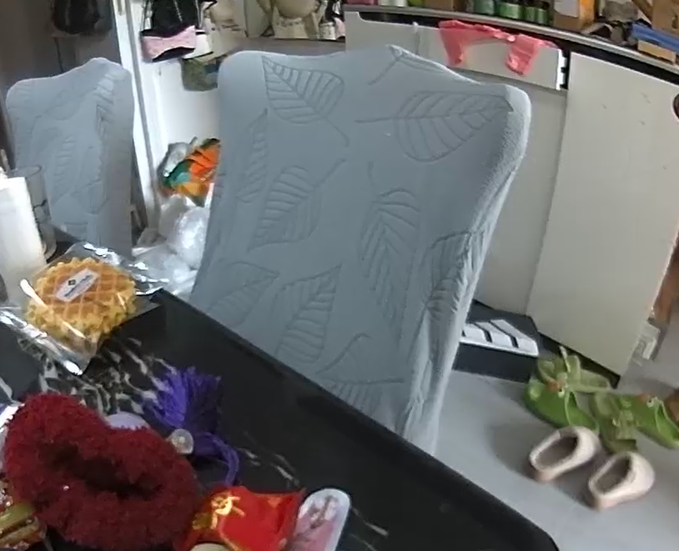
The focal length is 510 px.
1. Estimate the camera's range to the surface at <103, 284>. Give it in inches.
15.4 inches.
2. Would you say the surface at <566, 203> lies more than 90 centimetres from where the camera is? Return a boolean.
True
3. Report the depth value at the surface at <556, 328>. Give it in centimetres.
157.7 centimetres.
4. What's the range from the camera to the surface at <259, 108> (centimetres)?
68.4 centimetres.
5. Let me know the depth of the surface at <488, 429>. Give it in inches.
52.6 inches.
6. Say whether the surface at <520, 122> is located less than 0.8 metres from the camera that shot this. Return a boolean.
True
